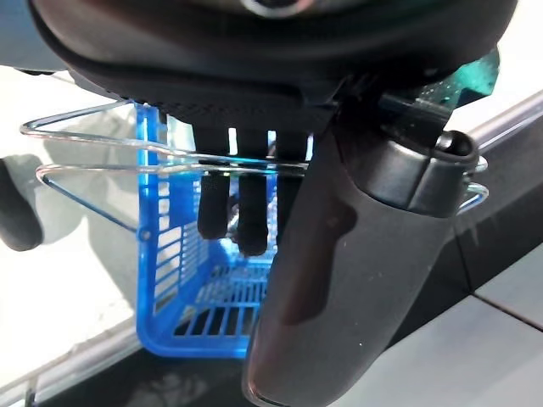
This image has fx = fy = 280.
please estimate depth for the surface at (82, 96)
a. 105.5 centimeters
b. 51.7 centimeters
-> b. 51.7 centimeters
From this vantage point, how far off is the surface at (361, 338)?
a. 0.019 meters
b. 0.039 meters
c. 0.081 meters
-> c. 0.081 meters
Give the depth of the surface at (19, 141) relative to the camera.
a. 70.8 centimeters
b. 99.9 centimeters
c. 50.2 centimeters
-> c. 50.2 centimeters
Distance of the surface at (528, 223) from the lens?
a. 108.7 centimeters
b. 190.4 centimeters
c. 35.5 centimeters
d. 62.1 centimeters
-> d. 62.1 centimeters
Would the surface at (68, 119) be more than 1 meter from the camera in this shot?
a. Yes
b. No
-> b. No
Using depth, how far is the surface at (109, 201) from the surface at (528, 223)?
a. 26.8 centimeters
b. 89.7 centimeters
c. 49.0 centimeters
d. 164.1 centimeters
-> b. 89.7 centimeters
